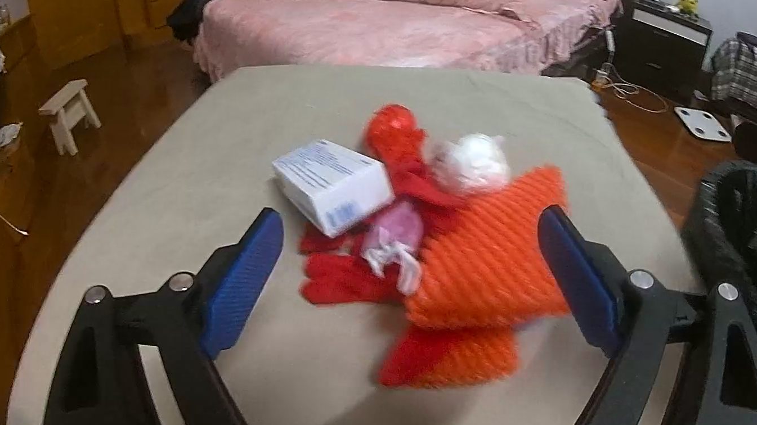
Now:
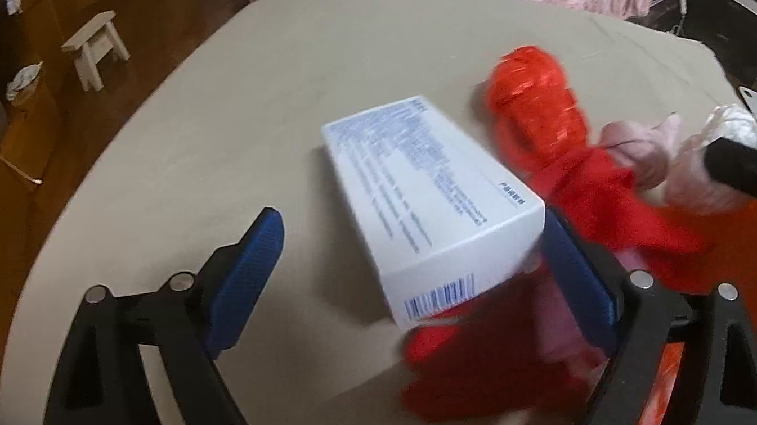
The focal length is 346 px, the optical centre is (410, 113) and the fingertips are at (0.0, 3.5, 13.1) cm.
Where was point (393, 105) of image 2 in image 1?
[309, 145]
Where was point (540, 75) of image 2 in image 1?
[392, 121]
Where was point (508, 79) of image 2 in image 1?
[373, 125]
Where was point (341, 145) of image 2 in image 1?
[286, 168]
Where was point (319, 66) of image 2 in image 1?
[265, 127]
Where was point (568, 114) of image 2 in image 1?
[405, 141]
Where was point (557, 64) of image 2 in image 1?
[409, 113]
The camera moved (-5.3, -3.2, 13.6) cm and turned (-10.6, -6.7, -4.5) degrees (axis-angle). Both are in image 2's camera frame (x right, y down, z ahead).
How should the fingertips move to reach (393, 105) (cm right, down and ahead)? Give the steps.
Same point in image 1: (309, 145)
Lens distortion: too large to triangulate
Depth ≈ 17.6 cm
Right of the camera = (x - centre x) · depth / focal length = (393 - 410) · 17.6 / 346 = -0.9 cm
Down from the camera = (y - centre y) · depth / focal length = (105 - 113) · 17.6 / 346 = -0.4 cm
From the fingertips = (right, down, depth) - fingertips = (-0.9, -0.4, 17.6) - (0.0, 3.5, 13.1) = (-0.9, -3.9, 4.5) cm
Between the fingers? no
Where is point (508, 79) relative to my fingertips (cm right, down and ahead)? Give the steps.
Same point in image 1: (373, 125)
Lens distortion: small
Without the rotation = (373, 125) rotated by (10.6, 6.7, 4.5) degrees = (415, 59)
Parallax in x = 415 - 508 = -93 px
Pixels from centre = 415 - 410 = 5 px
Depth = (focal length · move right - pixels from centre · move ahead) / parallax = (346 · (-5.3) - 5 · 13.6) / (-93) = (-1833.8 - 68) / (-93) = -1901.8 / (-93) = 20.4 cm
Right of the camera ≈ 6.0 cm
Down from the camera ≈ -2.1 cm
From the fingertips = (right, down, depth) - fingertips = (6.0, -2.1, 20.4) - (0.0, 3.5, 13.1) = (6.0, -5.6, 7.3) cm
Between the fingers? no
